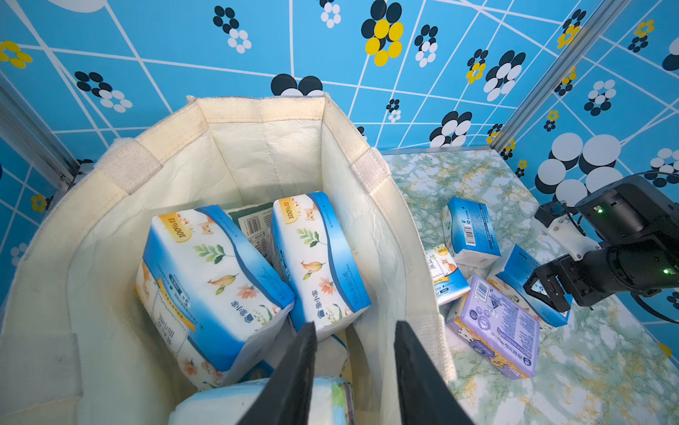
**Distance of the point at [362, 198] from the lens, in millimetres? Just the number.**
264

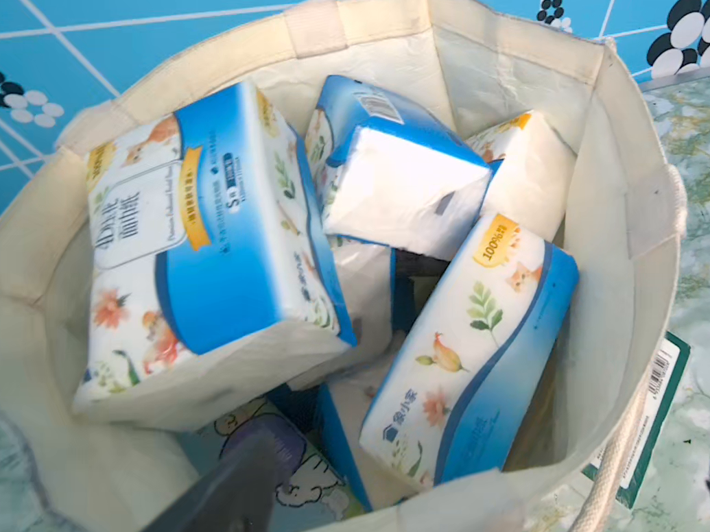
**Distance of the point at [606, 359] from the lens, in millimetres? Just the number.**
207

